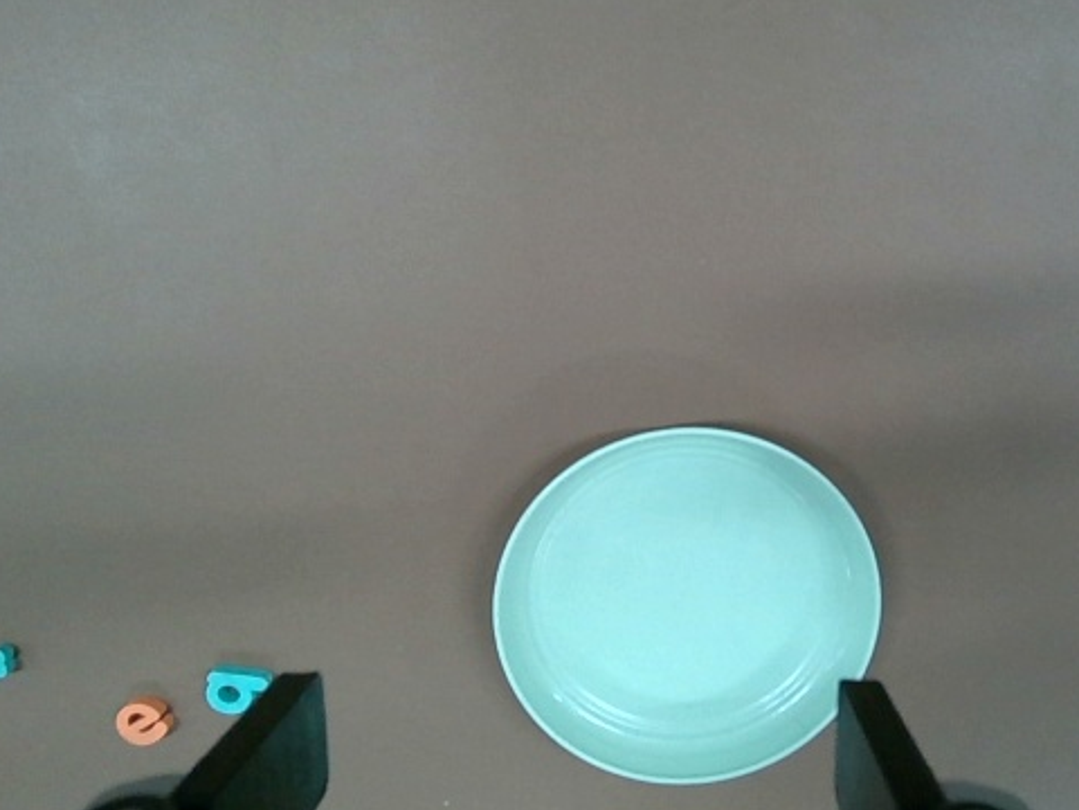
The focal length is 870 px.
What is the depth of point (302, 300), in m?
0.424
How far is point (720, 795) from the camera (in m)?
0.494
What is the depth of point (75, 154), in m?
0.406
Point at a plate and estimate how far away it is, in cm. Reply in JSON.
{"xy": [688, 601], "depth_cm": 46.3}
